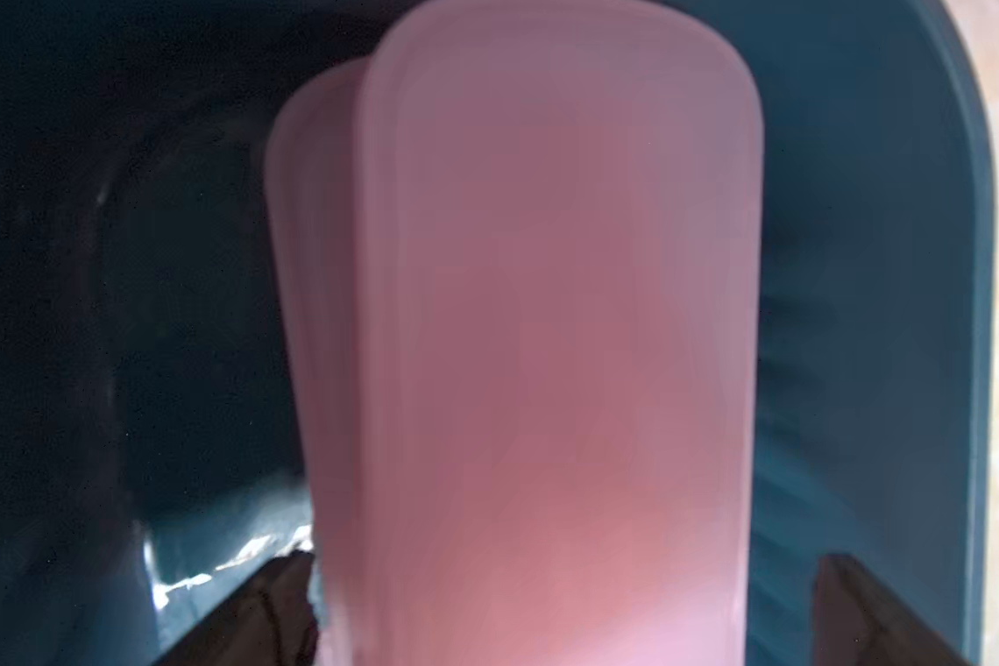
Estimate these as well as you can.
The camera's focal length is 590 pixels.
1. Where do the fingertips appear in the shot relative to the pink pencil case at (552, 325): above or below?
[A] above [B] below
B
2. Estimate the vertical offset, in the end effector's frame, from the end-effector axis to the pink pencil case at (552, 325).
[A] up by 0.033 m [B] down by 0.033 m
A
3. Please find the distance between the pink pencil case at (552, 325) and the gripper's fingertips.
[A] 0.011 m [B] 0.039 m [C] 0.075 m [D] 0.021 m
B
